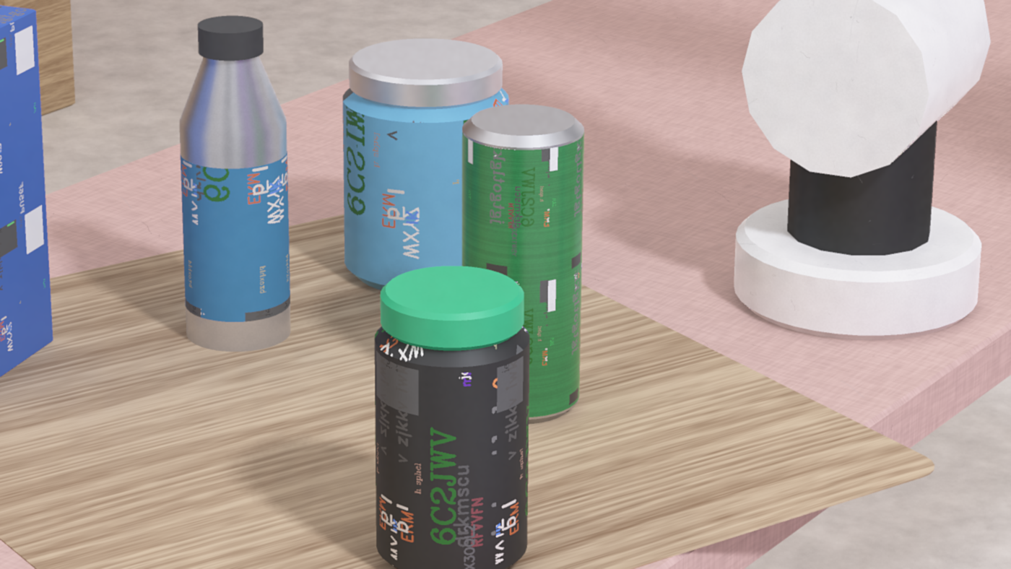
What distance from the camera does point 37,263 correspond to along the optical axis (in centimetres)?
132.9

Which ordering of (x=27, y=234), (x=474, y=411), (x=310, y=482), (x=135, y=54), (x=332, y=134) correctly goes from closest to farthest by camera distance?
(x=474, y=411), (x=310, y=482), (x=27, y=234), (x=332, y=134), (x=135, y=54)

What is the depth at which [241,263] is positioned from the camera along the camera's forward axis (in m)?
1.329

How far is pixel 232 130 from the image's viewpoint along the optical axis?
130.6 centimetres

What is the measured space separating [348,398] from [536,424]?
0.089 metres

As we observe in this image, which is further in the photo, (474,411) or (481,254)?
(481,254)

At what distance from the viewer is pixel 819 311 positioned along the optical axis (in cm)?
136.2

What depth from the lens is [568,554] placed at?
1147 mm

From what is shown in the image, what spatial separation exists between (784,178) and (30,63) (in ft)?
1.548

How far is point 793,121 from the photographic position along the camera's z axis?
1.347 meters

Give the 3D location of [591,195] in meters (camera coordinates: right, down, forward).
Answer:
(0.047, -0.049, 1.559)

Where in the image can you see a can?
(531, 233)

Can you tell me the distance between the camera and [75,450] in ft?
4.062

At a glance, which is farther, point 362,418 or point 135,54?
point 135,54

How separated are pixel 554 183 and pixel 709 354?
0.159 meters

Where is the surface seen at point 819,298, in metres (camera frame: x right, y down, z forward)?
(0.149, 0.007, 1.359)

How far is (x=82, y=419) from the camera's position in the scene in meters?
1.269

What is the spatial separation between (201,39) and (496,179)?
0.172 m
